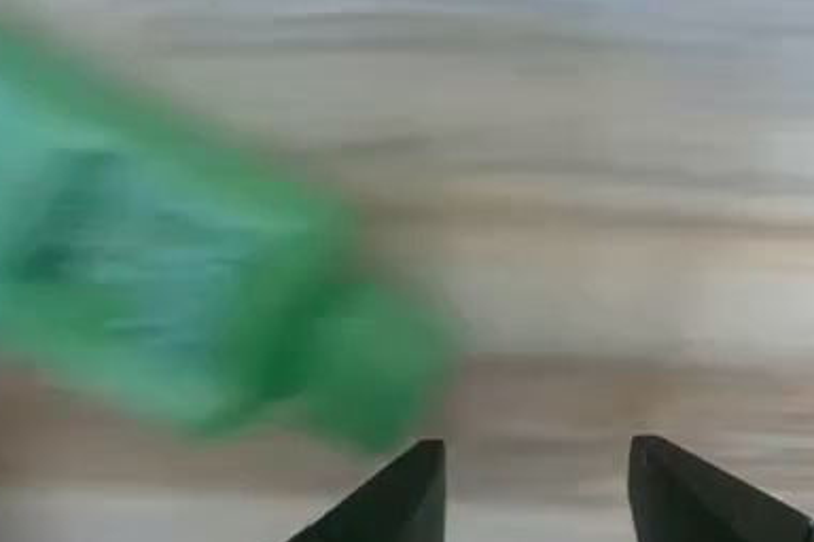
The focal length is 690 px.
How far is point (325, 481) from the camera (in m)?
0.13
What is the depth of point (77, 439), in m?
0.13
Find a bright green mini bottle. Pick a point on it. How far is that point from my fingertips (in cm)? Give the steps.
Where the fingertips would meet: at (545, 452), depth: about 11.0 cm
Bright green mini bottle: at (117, 263), depth: about 10.5 cm
Forward = object depth - fingertip depth = 10.5 - 11.0 = -0.5 cm
Right of the fingertips: about -6.6 cm
Down from the fingertips: about -3.0 cm
Distance = sqrt(forward^2 + right^2 + down^2) = sqrt((-0.5)^2 + (-6.6)^2 + (-3.0)^2) = 7.3 cm
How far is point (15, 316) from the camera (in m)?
0.11
